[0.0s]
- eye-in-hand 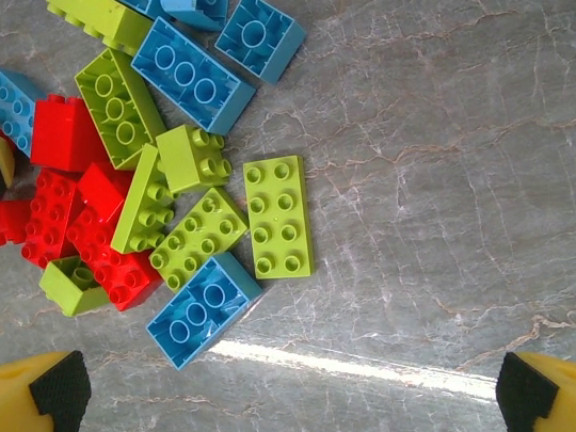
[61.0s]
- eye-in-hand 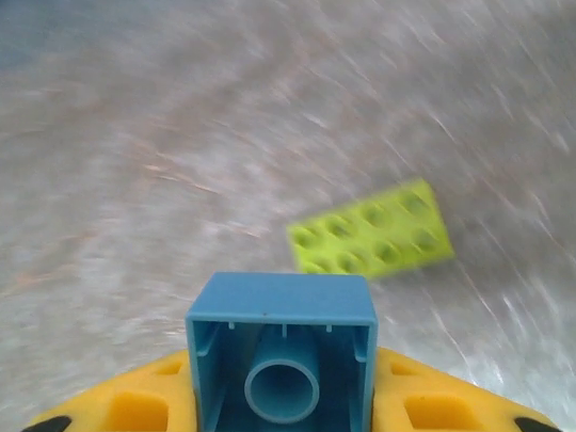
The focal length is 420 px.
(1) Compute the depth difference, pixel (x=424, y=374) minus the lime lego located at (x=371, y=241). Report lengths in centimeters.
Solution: -9.7 centimeters
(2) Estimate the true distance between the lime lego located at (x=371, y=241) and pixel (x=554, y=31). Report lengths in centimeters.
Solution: 10.8 centimeters
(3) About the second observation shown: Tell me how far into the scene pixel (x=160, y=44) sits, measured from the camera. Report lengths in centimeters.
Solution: 23.5 centimeters
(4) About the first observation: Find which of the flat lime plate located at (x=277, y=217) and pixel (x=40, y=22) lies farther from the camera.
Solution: pixel (x=40, y=22)
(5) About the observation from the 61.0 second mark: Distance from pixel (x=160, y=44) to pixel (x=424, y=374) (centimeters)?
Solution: 22.5 centimeters
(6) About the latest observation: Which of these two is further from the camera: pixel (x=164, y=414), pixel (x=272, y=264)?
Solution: pixel (x=272, y=264)
